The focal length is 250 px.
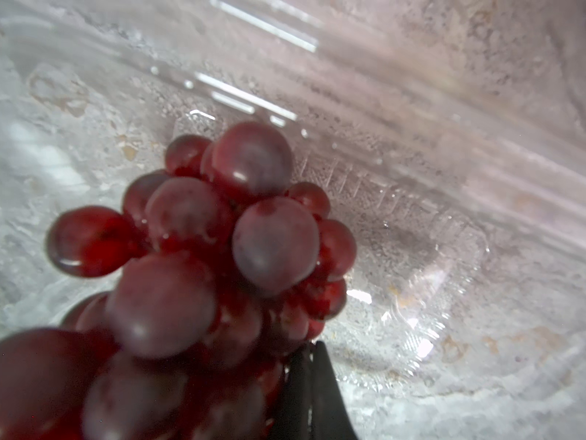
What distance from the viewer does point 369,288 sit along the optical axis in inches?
4.50

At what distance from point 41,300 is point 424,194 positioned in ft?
0.61

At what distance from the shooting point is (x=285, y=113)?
0.09 metres

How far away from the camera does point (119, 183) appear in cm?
10.6

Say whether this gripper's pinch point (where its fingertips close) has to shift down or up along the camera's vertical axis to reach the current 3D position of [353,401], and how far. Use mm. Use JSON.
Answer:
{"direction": "down", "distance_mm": 46}

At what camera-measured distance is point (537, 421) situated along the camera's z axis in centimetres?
13.5

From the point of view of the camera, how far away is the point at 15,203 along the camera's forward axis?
4.43 inches

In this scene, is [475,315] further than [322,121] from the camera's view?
Yes

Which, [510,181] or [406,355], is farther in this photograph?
[406,355]

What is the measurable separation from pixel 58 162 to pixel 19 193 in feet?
0.08

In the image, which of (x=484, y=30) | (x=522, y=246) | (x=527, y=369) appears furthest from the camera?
(x=527, y=369)

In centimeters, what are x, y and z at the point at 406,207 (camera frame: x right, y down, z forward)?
(4.8, -0.5, 10.1)

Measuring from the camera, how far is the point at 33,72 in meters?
0.10

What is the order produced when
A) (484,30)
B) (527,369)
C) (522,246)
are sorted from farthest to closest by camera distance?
(527,369) > (522,246) > (484,30)

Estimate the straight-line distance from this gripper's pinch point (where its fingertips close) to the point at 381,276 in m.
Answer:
0.05

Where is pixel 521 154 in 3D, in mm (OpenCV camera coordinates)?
(89, -24, 91)

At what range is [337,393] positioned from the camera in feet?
0.23

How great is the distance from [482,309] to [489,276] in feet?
0.06

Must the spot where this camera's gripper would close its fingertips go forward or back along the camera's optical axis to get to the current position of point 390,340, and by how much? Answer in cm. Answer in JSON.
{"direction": "forward", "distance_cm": 2.8}

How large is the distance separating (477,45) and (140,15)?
4.55 inches

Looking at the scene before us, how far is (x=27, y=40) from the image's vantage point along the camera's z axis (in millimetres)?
91

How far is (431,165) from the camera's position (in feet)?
0.31

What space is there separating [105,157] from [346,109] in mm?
97

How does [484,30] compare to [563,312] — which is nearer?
[484,30]

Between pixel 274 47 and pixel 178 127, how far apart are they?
0.148 ft

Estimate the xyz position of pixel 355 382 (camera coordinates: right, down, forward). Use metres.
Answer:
(0.034, 0.082, 0.134)

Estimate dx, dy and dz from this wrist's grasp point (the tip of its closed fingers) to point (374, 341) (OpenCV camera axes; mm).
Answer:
(35, 8, 29)
